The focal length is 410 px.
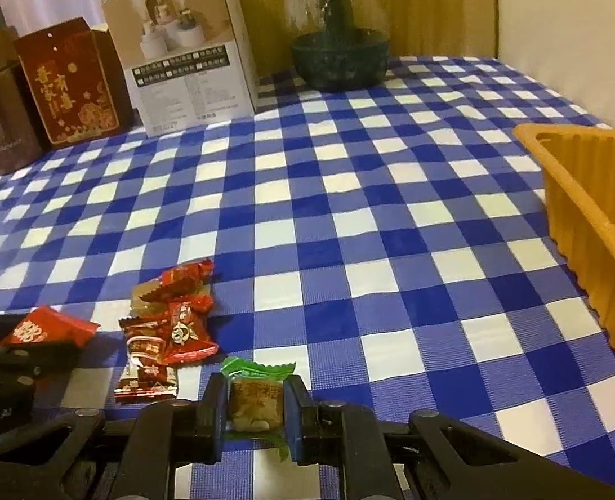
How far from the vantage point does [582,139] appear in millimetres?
228

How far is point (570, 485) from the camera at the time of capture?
0.182ft

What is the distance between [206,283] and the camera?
0.24 m

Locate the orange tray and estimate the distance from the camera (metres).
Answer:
(594, 255), 0.179 metres

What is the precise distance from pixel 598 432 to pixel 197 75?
1.508 ft

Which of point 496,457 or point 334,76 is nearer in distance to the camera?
point 496,457

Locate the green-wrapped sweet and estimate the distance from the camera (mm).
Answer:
[256, 398], 128 mm

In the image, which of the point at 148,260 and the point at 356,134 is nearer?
the point at 148,260

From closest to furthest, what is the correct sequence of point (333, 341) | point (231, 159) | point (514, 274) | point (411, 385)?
point (411, 385), point (333, 341), point (514, 274), point (231, 159)

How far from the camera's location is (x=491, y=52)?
1.911 ft

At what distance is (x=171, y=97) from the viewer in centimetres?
43.4

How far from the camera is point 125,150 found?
43.3cm

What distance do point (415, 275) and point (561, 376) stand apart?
0.333ft

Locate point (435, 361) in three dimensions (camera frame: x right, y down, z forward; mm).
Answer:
(62, 52, 191)

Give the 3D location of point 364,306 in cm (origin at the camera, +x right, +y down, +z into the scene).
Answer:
(3.1, 3.0, 22.4)

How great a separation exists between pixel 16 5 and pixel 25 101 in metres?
1.07

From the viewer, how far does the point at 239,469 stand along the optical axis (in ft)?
0.52

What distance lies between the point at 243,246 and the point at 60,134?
1.208 feet

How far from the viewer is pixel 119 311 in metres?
0.24
